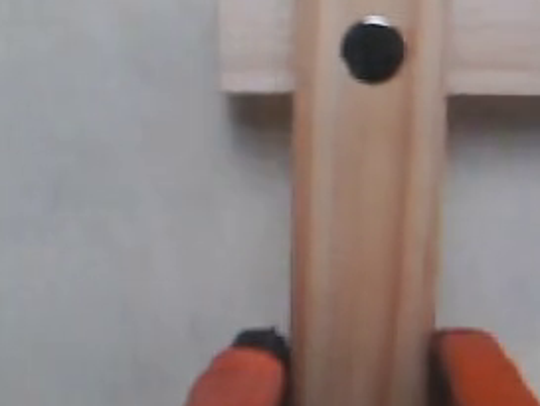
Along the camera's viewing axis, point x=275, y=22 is 11.5 cm out.
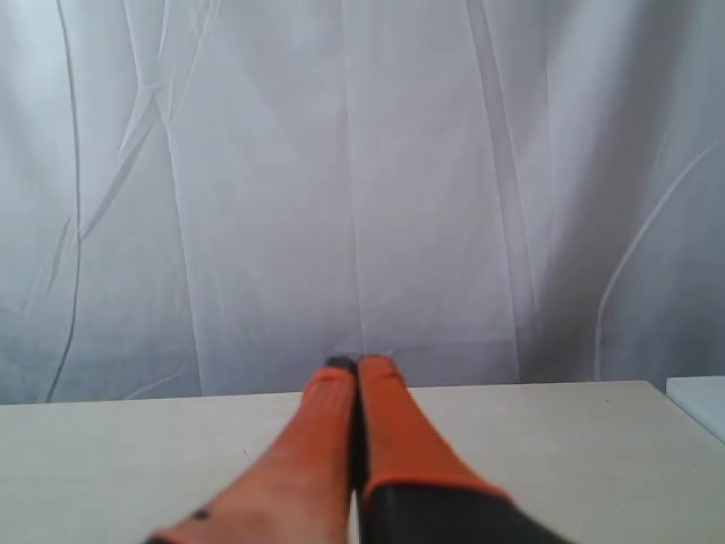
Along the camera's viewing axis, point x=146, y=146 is 73.7 cm out.
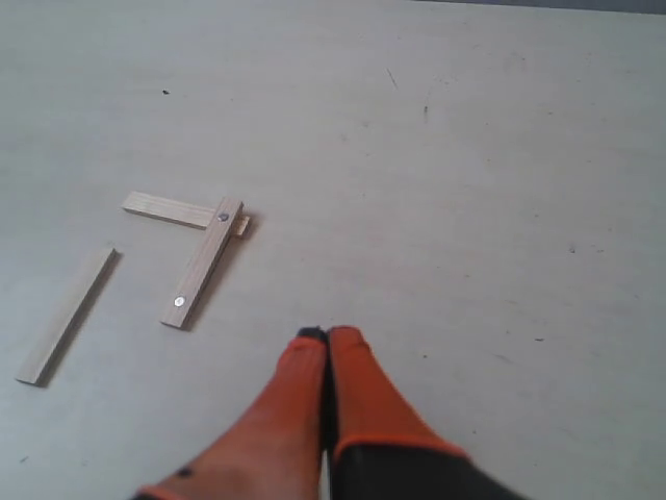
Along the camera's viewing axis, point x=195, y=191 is 44.0 cm out.
